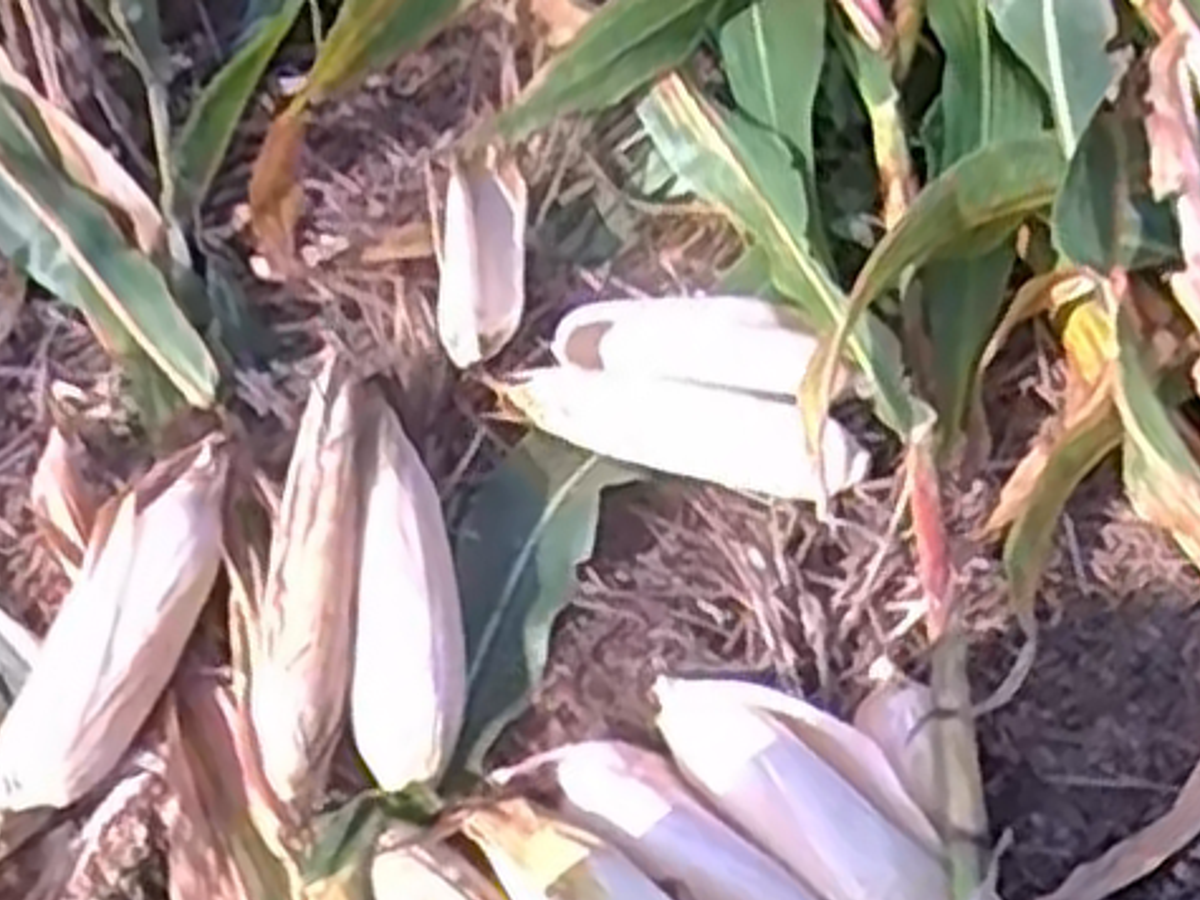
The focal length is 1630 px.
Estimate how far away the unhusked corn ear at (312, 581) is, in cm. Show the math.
Edges: (334, 348), (285, 803)
Actual size ≈ 26.0 cm
Size in the image = √((334 - 285)² + (803 - 348)²) = 458 px
Depth = focal length × actual size / size in the image = 1630 × 26.0 / 458 = 92.5 cm
